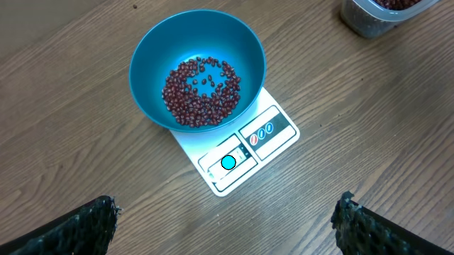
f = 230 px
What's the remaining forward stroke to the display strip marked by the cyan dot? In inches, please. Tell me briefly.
Approximately 8.0 inches.
